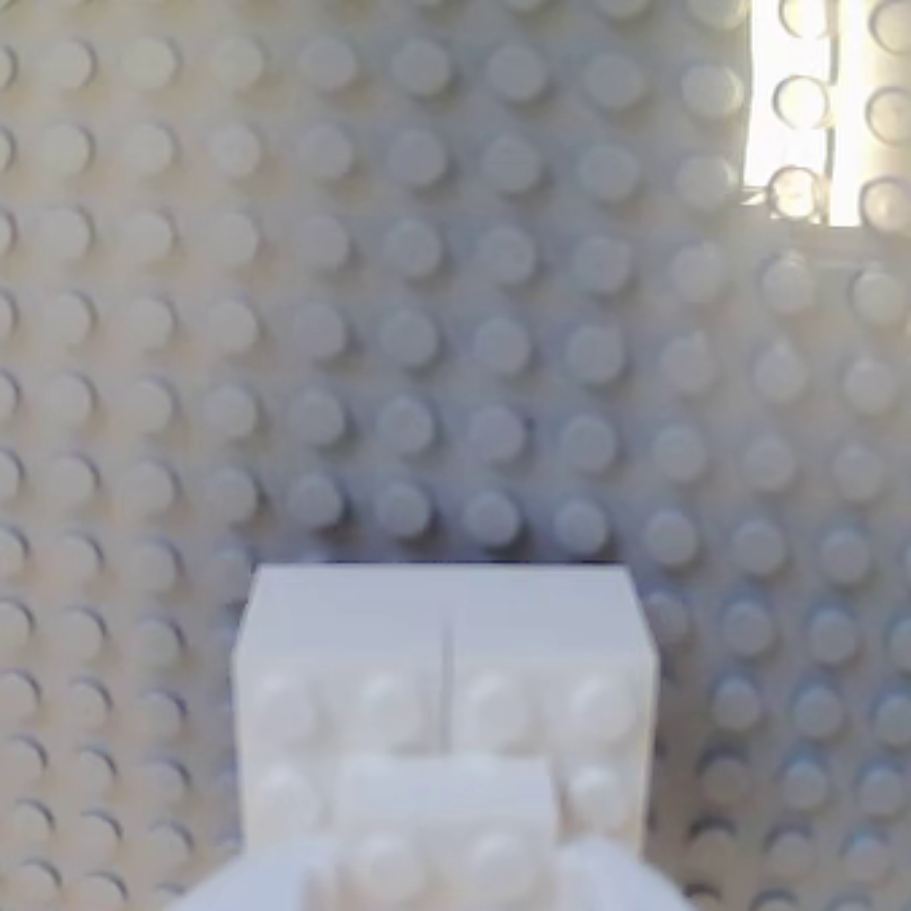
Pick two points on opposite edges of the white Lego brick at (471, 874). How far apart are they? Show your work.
True size ≈ 1.6 cm
Opposite edges: (338, 874), (551, 874)
Apparent size = 551 - 338 = 213 px
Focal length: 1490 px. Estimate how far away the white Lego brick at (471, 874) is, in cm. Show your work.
Depth = focal length * true size / apparent size = 1490 * 1.6 / 213 = 11.2 cm
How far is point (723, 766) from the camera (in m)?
0.142
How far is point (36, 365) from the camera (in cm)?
13.9
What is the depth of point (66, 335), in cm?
13.5
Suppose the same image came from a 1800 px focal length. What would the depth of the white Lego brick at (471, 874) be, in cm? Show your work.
Depth = focal length * true size / apparent size = 1800 * 1.6 / 213 = 13.5 cm
